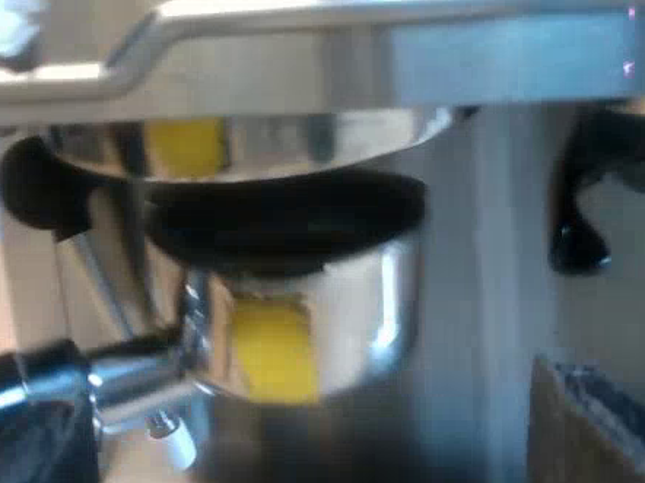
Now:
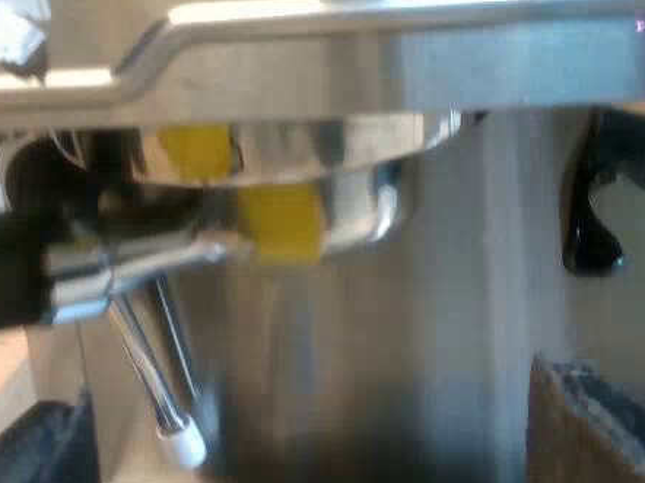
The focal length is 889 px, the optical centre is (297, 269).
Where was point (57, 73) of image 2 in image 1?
[49, 67]
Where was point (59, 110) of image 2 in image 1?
[50, 104]
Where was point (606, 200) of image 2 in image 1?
[594, 199]
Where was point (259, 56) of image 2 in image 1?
[250, 49]
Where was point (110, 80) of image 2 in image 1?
[100, 74]
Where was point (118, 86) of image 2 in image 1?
[109, 80]
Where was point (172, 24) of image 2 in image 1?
[164, 17]
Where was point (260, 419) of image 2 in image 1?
[252, 421]
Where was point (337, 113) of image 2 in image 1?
[327, 108]
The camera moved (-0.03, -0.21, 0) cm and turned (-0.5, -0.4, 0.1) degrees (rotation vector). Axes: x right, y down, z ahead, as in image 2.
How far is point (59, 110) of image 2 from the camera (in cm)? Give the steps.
In image 1: (50, 104)
Lens distortion: small
With the camera's turn undone = (50, 104) rotated by (0.5, 0.4, -0.1) degrees = (56, 97)
Disparity in y = 97 - 110 = -13 px
Pixels from centre = 97 - 269 = -172 px
Depth = (focal length * move down - pixels from centre * move ahead) / disparity = (889 * (-0.21) - (-172) * 0) / (-13) = (-186.69 - 0) / (-13) = -186.69 / (-13) = 14.4 cm
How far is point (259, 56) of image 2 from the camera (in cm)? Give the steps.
In image 1: (250, 49)
Lens distortion: small
With the camera's turn undone = (250, 49) rotated by (0.5, 0.4, -0.1) degrees = (256, 41)
Disparity in y = 41 - 56 = -15 px
Pixels from centre = 41 - 269 = -228 px
Depth = (focal length * move down - pixels from centre * move ahead) / disparity = (889 * (-0.21) - (-228) * 0) / (-15) = (-186.69 - 0) / (-15) = -186.69 / (-15) = 12.4 cm
